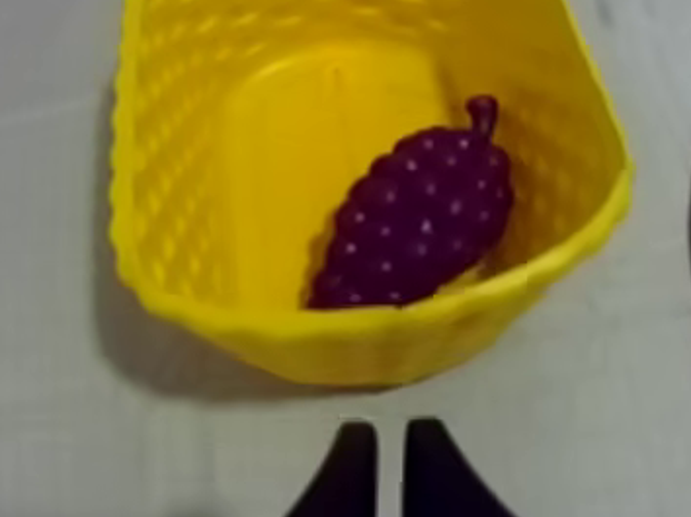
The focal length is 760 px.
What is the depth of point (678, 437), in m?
0.331
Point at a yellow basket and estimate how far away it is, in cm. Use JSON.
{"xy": [323, 30], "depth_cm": 41.4}
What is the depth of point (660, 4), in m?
0.440
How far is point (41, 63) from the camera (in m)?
0.444
